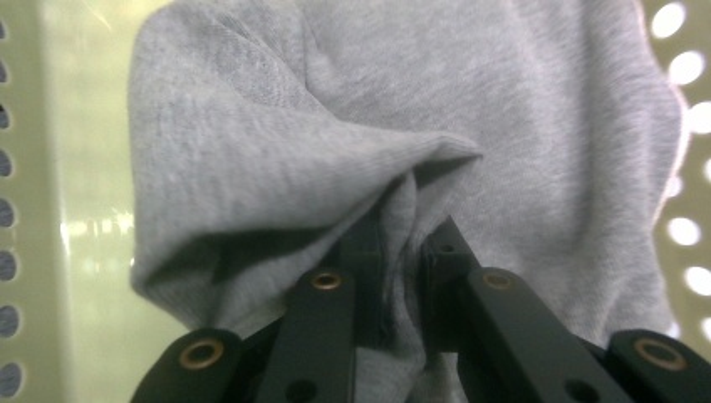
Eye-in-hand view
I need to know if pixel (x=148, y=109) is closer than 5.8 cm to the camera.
No.
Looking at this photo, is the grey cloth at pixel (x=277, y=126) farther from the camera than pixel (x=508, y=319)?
Yes.
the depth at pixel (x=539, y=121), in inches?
Pixel (x=539, y=121) sits about 3.4 in away.
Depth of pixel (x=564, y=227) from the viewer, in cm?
It's about 8.6 cm away.
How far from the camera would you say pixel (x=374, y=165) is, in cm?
That's 8.5 cm.
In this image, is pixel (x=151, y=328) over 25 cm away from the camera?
No.
